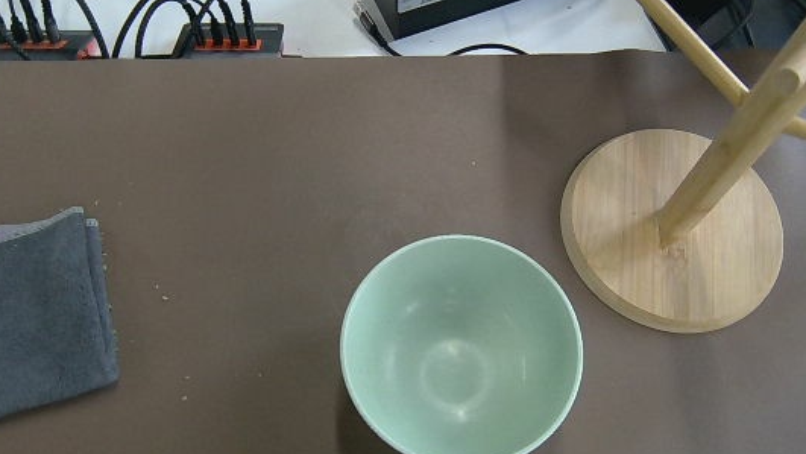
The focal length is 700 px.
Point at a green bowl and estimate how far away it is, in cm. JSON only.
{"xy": [460, 357], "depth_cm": 43.0}
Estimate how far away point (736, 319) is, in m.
0.454
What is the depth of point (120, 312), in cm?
44.7
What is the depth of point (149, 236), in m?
0.468
